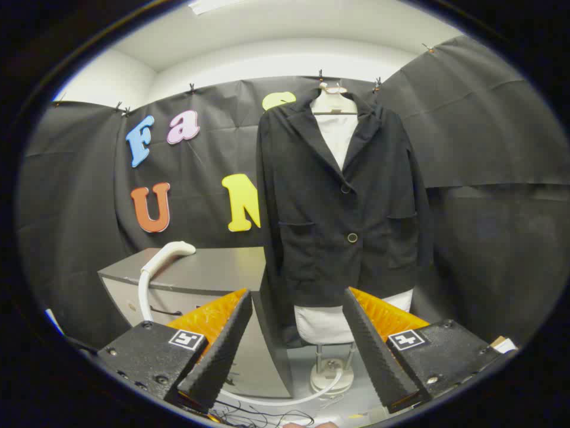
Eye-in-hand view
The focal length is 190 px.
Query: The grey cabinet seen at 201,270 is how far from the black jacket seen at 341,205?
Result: My estimate is 389 millimeters.
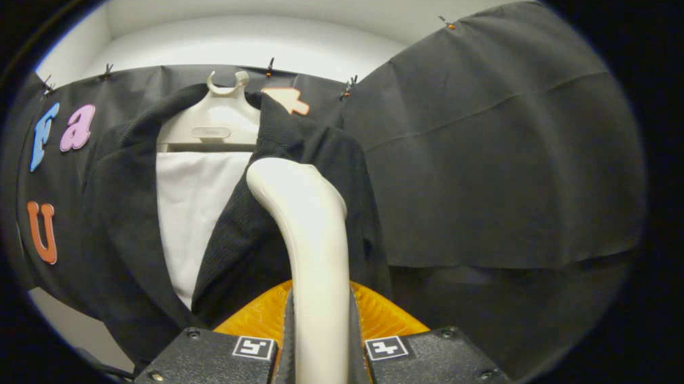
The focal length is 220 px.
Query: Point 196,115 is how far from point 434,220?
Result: My estimate is 501 millimeters.
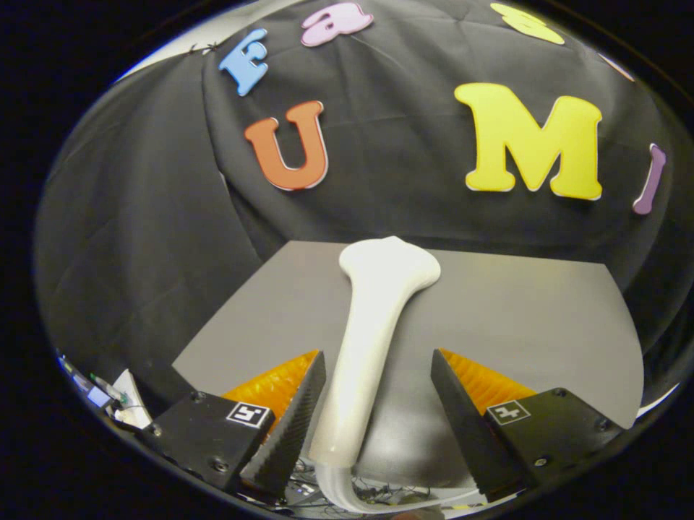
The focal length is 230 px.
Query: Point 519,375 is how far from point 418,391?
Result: My estimate is 85 millimeters.
